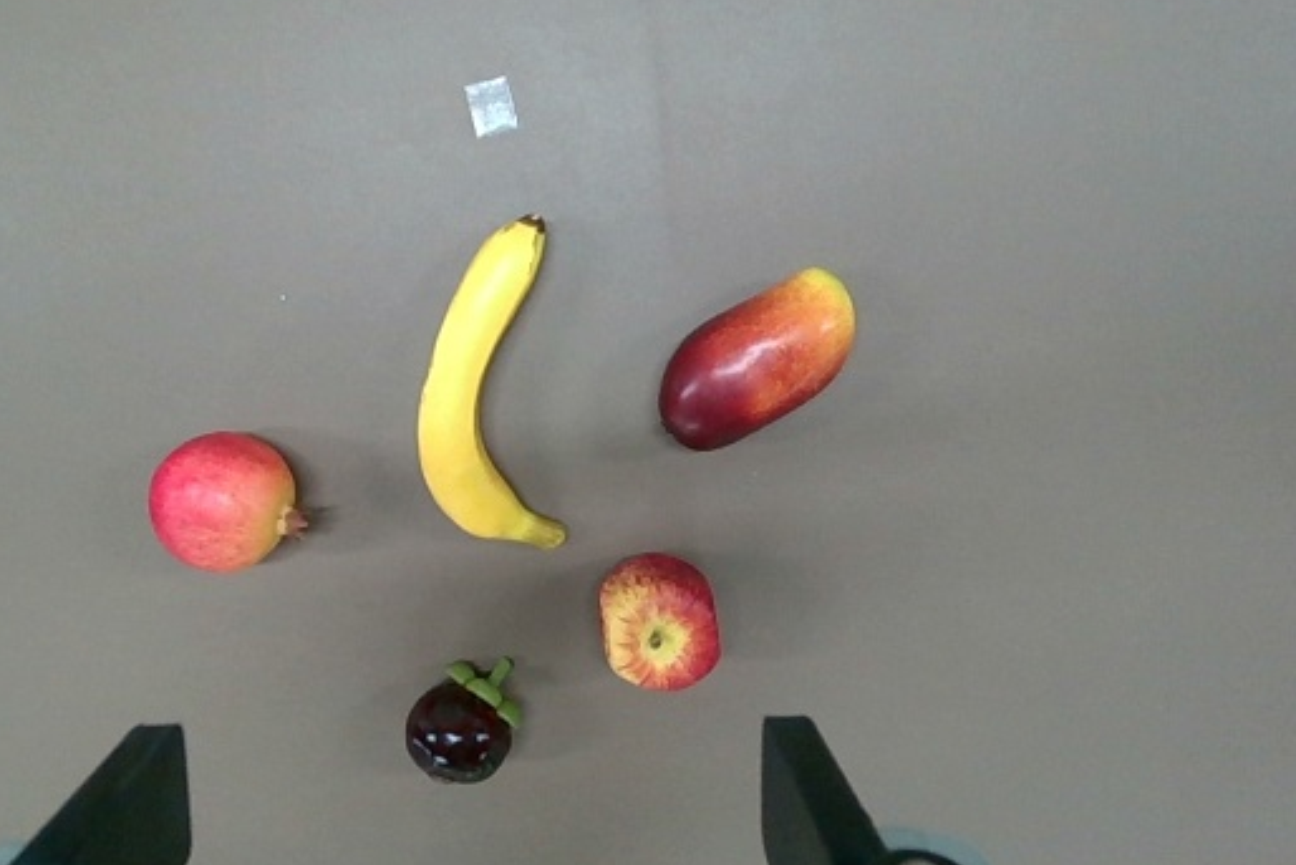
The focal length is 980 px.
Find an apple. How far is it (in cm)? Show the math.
Pixel: (659, 621)
Endpoints: (653, 553), (665, 689)
Apparent span = sqrt((665 - 653)^2 + (689 - 553)^2) = 137 px
Actual span ≈ 7.2 cm
Distance from the camera = focal length * actual span / apparent span = 980 * 7.2 / 137 = 51.5 cm
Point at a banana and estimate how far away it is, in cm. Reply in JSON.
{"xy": [472, 389], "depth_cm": 54.4}
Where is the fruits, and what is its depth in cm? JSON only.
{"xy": [457, 735], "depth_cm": 54.7}
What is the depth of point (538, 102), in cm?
54.6
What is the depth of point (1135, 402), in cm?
55.5
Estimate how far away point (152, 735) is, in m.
0.145
